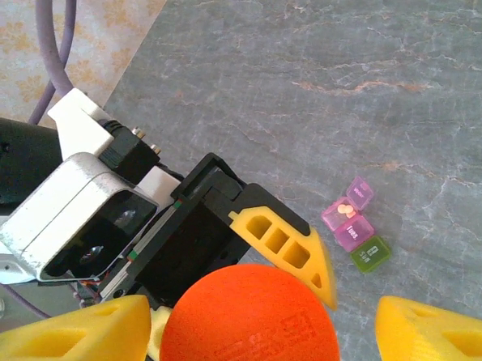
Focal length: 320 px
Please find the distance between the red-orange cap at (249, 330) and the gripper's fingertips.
0.8 cm

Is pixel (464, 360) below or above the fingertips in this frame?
below

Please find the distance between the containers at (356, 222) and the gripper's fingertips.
29.1 cm

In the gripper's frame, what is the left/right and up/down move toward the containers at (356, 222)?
right: 10.8 cm; down: 11.9 cm

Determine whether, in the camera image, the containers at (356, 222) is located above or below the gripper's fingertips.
above

